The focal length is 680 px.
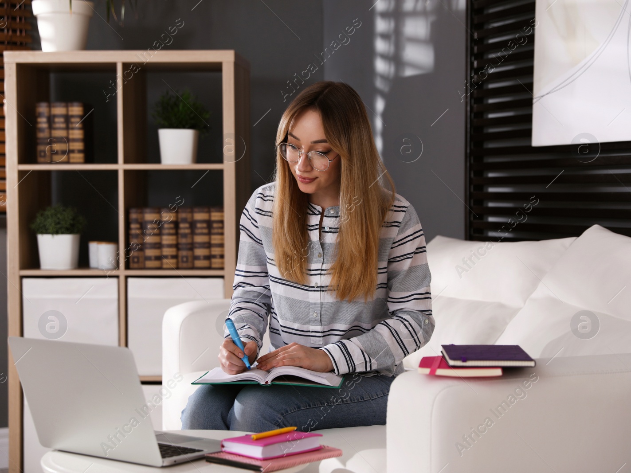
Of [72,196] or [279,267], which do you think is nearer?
[279,267]

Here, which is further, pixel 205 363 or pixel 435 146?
pixel 435 146

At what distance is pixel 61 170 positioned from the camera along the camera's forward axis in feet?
10.4

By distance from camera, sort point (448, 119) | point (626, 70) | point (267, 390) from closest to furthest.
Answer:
point (267, 390) < point (626, 70) < point (448, 119)

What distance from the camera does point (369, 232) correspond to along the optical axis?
5.12 feet

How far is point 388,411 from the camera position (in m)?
1.17

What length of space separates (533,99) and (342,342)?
4.00 ft

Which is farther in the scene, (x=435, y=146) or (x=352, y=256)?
(x=435, y=146)

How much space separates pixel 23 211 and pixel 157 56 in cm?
84

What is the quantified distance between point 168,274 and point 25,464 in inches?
37.4

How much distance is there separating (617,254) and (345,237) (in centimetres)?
63

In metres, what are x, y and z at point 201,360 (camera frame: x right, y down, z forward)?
(-0.35, 0.38, 2.07)

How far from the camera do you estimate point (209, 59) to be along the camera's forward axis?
2.71 meters

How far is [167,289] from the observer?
9.02 feet

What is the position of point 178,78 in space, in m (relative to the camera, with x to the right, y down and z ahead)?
(-0.64, -0.74, 3.19)

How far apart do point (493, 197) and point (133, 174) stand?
1.49 m

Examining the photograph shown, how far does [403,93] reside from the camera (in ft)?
9.77

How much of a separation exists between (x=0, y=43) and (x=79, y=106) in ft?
1.90

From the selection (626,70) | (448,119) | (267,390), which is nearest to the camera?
(267,390)

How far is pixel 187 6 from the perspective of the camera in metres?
3.20

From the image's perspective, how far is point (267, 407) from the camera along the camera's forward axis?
4.61 ft

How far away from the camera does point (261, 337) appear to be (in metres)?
1.66

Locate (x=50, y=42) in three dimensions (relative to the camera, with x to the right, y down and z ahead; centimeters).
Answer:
(-106, -78, 275)
